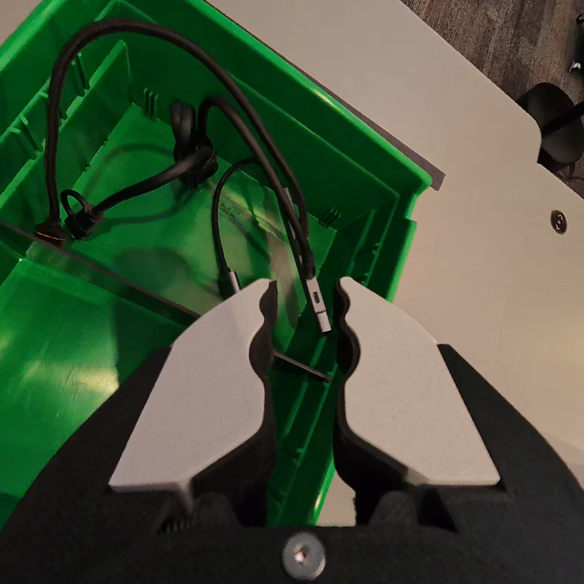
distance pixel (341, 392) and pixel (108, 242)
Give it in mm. 226 millimeters
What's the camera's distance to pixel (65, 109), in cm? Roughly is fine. 21 centimeters
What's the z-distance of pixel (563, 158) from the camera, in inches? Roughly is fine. 59 inches
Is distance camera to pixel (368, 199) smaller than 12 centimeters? no
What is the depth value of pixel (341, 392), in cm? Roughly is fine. 8 centimeters
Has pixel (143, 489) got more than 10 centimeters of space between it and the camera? no
